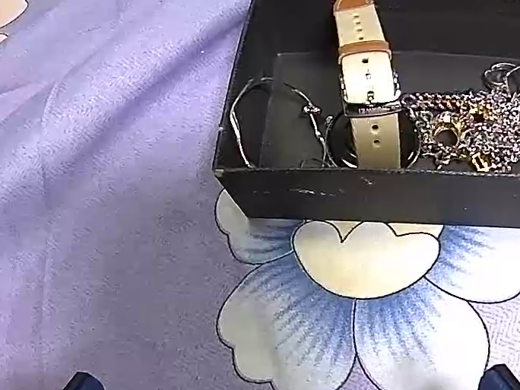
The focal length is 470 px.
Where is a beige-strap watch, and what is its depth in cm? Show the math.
Position in the image: (366, 58)
Edges: (341, 83), (396, 77)
Apparent size = sqrt((396 - 341)**2 + (83 - 77)**2) = 55 px
Physical size ~ 1.8 cm
Distance from the camera = focal length * physical size / apparent size = 470 * 1.8 / 55 = 15.4 cm
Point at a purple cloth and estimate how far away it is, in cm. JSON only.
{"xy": [45, 223], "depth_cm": 20.3}
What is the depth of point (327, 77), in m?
0.215
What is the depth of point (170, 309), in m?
0.187
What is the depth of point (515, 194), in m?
0.150
